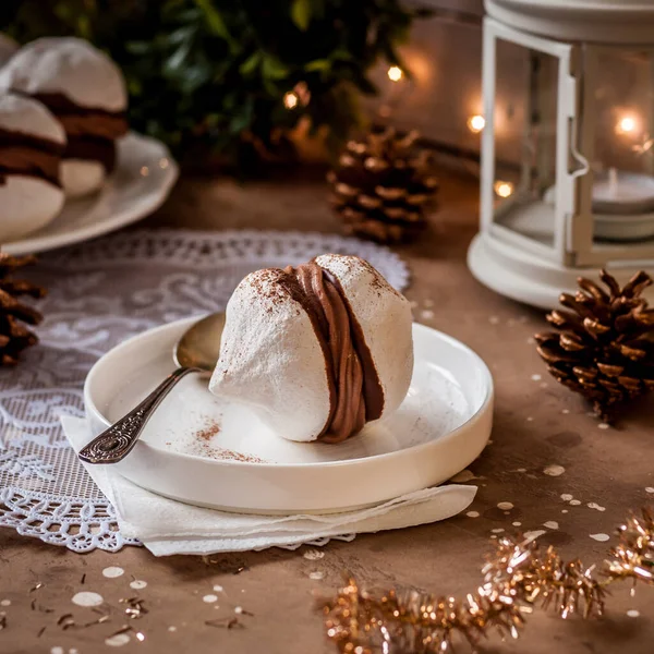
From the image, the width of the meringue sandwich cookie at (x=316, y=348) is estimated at 71 mm.
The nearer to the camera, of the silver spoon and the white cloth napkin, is the white cloth napkin.
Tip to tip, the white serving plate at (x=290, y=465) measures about 149 mm.
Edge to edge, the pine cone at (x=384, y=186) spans 60 mm.
